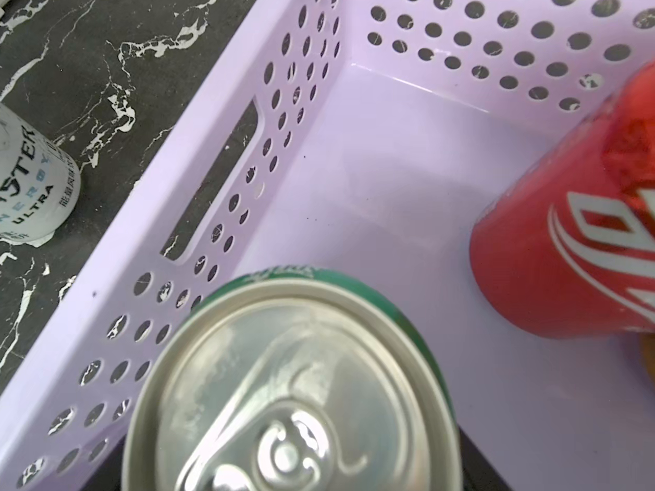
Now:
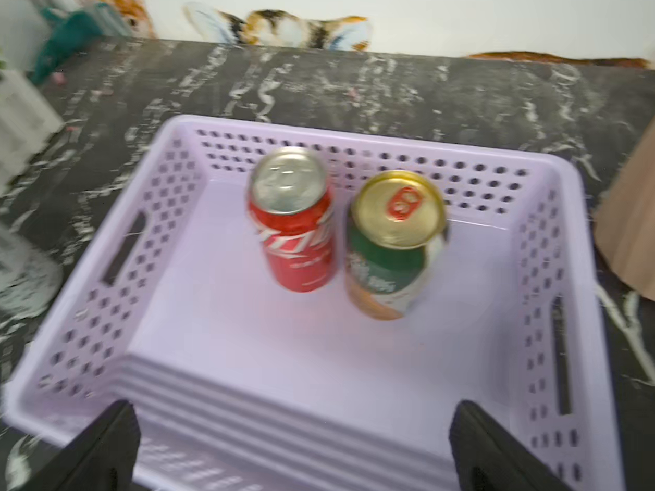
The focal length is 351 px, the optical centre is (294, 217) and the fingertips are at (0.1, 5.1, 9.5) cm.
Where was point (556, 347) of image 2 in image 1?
out of view
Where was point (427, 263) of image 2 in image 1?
out of view
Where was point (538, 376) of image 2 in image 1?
out of view
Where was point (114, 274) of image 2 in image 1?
[187, 233]
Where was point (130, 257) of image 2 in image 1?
[218, 200]
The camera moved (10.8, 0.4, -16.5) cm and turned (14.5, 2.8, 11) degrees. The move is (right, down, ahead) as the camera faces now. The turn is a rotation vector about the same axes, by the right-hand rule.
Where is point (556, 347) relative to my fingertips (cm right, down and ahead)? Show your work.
In image 1: out of view, so can't triangulate
Depth ≈ 22.2 cm
Right of the camera ≈ 16.6 cm
Down from the camera ≈ 7.6 cm
From the fingertips = (right, down, depth) − fingertips = (16.6, 7.6, 22.2) − (0.1, 5.1, 9.5) = (16.5, 2.5, 12.7) cm
Between the fingers? no
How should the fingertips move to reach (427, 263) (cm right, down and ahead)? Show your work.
In image 1: out of view, so can't triangulate
Depth ≈ 21.3 cm
Right of the camera ≈ 8.1 cm
Down from the camera ≈ 2.6 cm
From the fingertips = (right, down, depth) − fingertips = (8.1, 2.6, 21.3) − (0.1, 5.1, 9.5) = (8.0, -2.5, 11.8) cm
Between the fingers? no
